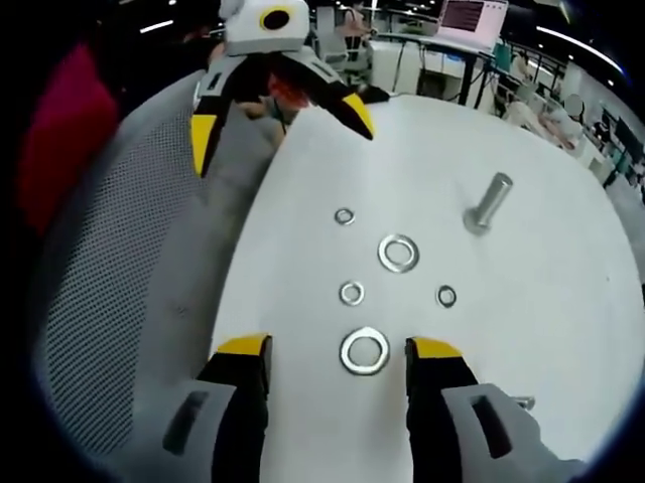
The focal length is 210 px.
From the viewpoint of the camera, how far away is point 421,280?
163mm

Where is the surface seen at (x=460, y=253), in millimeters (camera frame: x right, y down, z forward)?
(121, 6, 173)

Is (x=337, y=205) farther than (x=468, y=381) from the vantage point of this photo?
Yes

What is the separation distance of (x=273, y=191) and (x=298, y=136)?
0.127m

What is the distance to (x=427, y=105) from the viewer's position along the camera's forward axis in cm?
36.5

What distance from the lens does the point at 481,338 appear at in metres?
0.130

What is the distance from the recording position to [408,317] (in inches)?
5.83

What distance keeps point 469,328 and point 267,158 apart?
302 mm

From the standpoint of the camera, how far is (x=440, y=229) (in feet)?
0.615

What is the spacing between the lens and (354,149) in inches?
10.39

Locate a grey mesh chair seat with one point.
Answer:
[120,301]

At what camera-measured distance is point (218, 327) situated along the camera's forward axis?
151mm

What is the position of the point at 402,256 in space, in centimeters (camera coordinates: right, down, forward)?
(6.2, 0.8, 17.6)

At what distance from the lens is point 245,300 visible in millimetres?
164

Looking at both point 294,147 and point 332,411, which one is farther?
point 294,147

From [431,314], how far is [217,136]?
8.62 inches

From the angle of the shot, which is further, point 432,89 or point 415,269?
point 432,89

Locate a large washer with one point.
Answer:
(364, 349)

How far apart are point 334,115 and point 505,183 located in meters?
0.169
